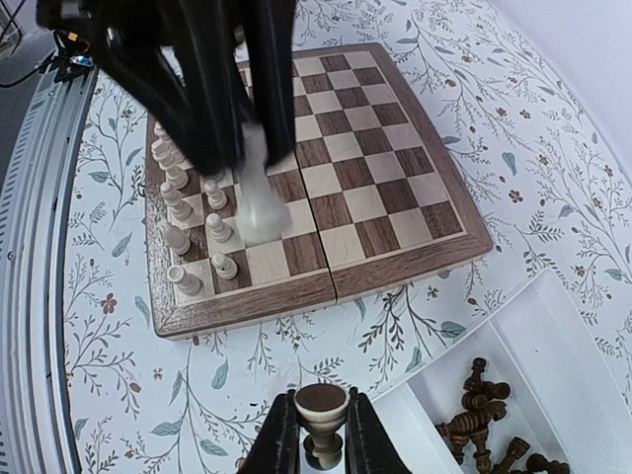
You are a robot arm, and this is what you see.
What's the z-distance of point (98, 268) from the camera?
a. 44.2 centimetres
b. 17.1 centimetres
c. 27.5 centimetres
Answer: c
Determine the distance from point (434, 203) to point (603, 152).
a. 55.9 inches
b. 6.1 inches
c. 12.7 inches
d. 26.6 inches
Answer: c
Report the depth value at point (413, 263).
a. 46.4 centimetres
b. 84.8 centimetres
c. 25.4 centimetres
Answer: c
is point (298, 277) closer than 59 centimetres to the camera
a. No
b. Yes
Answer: b
